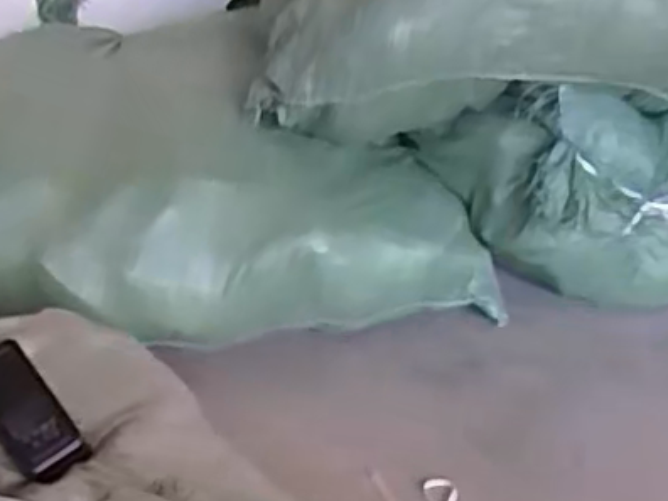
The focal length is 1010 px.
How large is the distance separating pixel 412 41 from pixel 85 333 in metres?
0.646

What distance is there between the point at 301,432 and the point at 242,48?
733 millimetres

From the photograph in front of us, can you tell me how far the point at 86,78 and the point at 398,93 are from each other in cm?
63.4

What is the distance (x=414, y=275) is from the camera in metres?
1.390

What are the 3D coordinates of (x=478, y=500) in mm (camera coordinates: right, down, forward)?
(160, 273, 1100)

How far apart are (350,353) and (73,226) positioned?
40.0 cm

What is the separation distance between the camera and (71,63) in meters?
1.820

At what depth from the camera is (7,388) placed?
922 millimetres

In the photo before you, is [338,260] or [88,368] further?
[338,260]

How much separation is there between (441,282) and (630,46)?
412 millimetres

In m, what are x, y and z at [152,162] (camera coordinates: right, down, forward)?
(-0.305, -0.150, 1.768)

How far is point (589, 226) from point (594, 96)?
209 millimetres

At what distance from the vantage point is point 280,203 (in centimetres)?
134.7

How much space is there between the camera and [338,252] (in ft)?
4.450

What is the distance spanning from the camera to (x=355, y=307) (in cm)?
141.4

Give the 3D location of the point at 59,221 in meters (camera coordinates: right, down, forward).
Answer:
(-0.348, -0.037, 1.340)

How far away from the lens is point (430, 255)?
1388 mm

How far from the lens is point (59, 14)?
2.225 meters

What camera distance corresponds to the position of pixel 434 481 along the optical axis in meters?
1.131
